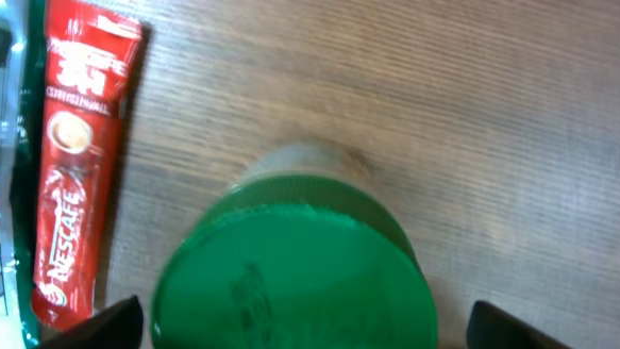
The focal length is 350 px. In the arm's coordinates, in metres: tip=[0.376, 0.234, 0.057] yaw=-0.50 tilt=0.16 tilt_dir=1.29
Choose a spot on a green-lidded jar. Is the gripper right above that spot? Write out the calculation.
Green-lidded jar: at (292, 303)
Where the gripper would land: (304, 317)
Error right in the picture ~ -0.002 m
Error up in the picture ~ 0.016 m
Picture right, in the arm's axes = (cos(yaw), sin(yaw)) = (cos(-0.50), sin(-0.50)) = (0.878, -0.479)
Picture up, in the arm's axes = (-sin(yaw), cos(yaw)) = (0.479, 0.878)
Move = error right * picture right + error up * picture up = -0.002 * (0.878, -0.479) + 0.016 * (0.479, 0.878) = (0.006, 0.015) m
New position = tip + move = (0.376, 0.234) + (0.006, 0.015) = (0.382, 0.249) m
Distance to move = sqrt(0.006**2 + 0.015**2) = 0.016 m
Lined up (within 0.02 m)? 0.016 < 0.02, so yes
